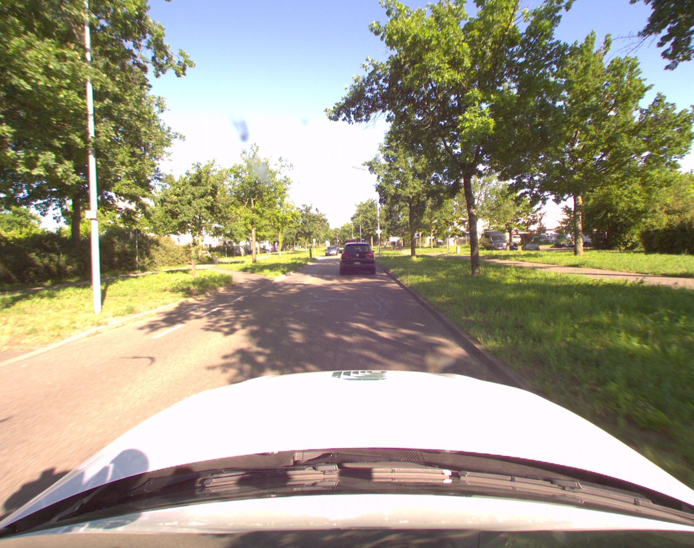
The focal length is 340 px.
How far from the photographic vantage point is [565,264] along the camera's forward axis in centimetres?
1461

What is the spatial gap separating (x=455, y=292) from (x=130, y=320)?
791 centimetres

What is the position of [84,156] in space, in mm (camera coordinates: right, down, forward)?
(-6682, -2964, 8461)

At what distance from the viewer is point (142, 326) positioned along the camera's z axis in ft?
25.3

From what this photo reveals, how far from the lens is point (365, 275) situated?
1658 centimetres

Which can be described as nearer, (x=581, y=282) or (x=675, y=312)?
(x=675, y=312)

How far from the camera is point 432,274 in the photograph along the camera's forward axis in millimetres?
13071

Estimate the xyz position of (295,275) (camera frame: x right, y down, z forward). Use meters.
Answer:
(-2.78, 0.05, 18.14)

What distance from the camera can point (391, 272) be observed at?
16471mm

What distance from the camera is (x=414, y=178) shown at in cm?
2337

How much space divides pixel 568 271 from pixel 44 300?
669 inches

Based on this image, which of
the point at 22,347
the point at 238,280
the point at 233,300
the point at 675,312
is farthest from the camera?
the point at 238,280

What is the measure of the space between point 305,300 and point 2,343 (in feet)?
19.9

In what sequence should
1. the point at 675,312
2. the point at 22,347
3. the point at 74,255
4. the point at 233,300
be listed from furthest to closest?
the point at 74,255, the point at 233,300, the point at 22,347, the point at 675,312

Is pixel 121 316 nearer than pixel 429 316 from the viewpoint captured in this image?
No

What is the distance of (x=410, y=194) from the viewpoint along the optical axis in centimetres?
2081

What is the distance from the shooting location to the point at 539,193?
20.8 meters

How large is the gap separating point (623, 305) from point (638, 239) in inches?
1073

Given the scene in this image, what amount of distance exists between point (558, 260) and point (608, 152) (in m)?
6.44

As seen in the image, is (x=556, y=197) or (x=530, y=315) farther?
(x=556, y=197)

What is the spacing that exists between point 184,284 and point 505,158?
12.6 m

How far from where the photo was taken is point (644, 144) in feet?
44.0

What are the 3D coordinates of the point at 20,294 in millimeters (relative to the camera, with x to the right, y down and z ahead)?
(-10864, 644, 11552)
